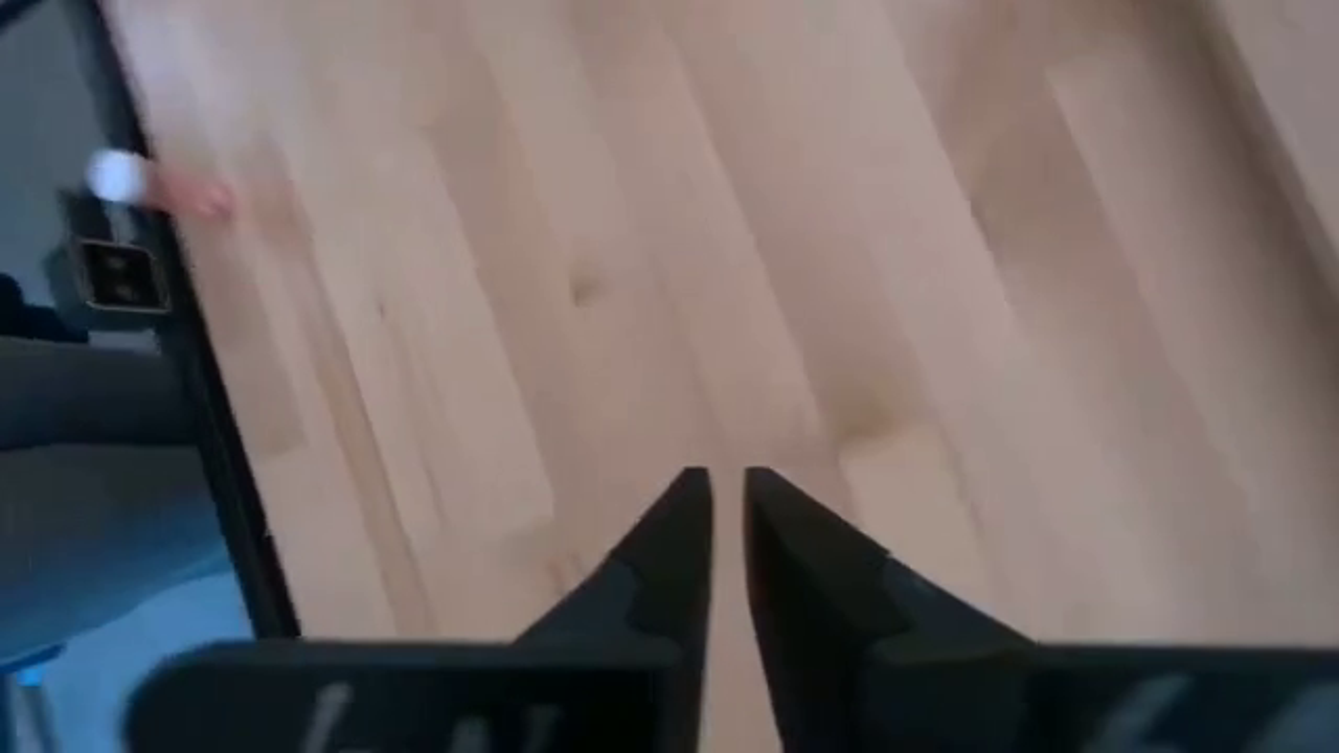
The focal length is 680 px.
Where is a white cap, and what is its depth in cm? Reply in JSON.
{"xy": [118, 168], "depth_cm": 35.2}
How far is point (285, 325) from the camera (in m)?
0.399
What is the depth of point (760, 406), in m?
0.319
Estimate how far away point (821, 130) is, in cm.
30.9
